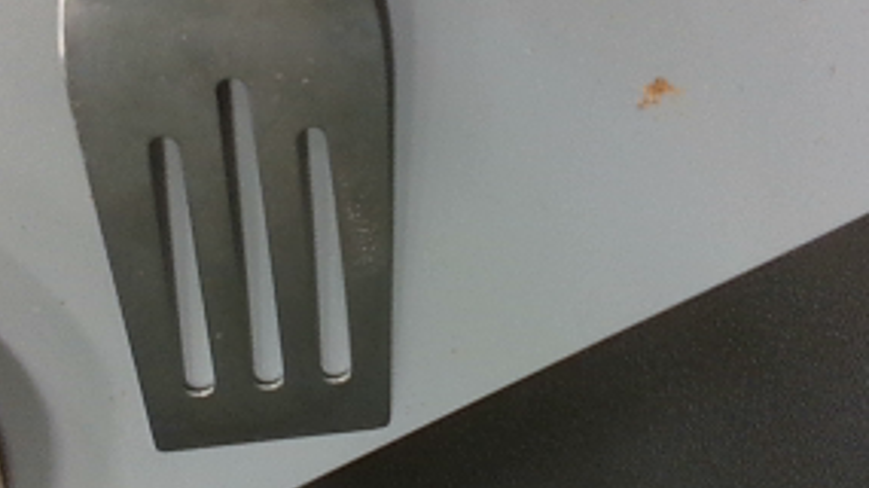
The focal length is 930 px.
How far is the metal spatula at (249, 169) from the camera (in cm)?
13.1
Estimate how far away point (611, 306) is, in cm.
16.0
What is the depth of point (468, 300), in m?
0.156
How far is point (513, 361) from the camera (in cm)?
16.5
